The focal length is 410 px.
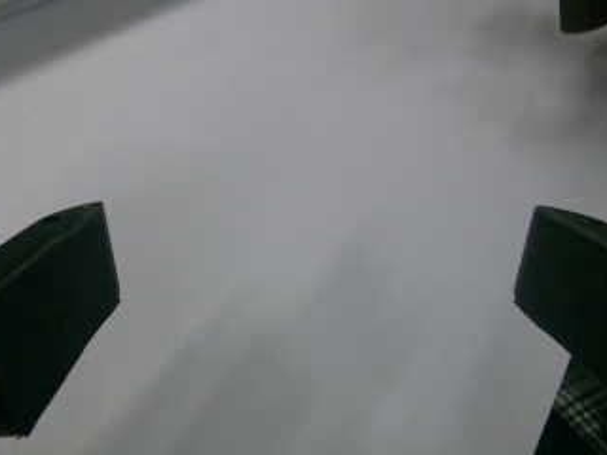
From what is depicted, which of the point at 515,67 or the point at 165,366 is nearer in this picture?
the point at 165,366

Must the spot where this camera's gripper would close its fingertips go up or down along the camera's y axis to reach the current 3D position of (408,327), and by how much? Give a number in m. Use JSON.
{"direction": "down", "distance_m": 0.031}

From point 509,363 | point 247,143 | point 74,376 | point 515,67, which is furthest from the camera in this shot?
point 515,67

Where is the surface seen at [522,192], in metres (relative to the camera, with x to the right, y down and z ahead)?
(0.109, -0.018, 0.209)

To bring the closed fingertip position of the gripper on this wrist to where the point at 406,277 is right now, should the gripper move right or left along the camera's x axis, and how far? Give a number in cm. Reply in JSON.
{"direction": "right", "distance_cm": 3.6}

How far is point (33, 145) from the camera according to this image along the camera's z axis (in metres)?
0.18

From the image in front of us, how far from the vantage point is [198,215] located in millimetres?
168

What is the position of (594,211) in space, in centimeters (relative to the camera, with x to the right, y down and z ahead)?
(14.7, -0.8, 21.2)

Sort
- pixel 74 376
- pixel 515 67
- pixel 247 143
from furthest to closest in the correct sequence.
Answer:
pixel 515 67 > pixel 247 143 > pixel 74 376

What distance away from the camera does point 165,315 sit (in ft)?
0.46

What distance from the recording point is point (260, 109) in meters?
0.21

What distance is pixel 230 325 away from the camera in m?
0.14

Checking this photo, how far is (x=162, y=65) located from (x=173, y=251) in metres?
0.12

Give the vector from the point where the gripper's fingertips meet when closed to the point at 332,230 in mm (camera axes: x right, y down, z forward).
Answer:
(6, -5, 63)

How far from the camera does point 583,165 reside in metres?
0.23

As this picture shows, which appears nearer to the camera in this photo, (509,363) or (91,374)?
(91,374)

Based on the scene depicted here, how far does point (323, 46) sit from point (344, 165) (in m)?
0.10

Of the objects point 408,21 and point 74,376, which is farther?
point 408,21

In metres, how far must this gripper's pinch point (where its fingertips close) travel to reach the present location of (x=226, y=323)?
0.05

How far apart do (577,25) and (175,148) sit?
0.20 metres

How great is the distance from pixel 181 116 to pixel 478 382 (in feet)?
0.57

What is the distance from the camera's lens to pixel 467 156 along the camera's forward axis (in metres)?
0.22

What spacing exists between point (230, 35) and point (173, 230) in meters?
0.15

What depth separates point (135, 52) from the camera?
22.5 centimetres

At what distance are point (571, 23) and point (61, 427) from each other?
0.27 metres

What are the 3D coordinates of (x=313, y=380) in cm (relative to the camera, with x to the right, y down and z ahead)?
(0.3, 5.1, 13.7)

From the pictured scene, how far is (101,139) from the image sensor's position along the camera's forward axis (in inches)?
7.26
